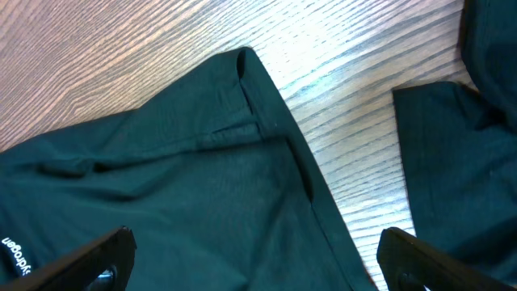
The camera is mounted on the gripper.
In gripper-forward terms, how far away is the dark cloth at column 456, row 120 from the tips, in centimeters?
10.6 centimeters.

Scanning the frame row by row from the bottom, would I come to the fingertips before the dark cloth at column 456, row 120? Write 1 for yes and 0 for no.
1.

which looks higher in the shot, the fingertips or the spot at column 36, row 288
The fingertips.

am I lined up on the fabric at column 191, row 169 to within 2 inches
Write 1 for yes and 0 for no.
0

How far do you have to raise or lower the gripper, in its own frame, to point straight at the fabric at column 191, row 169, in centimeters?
6.0 centimeters down.

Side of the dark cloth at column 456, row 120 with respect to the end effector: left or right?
Right.

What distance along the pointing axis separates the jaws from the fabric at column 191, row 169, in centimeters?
15.5 centimeters.

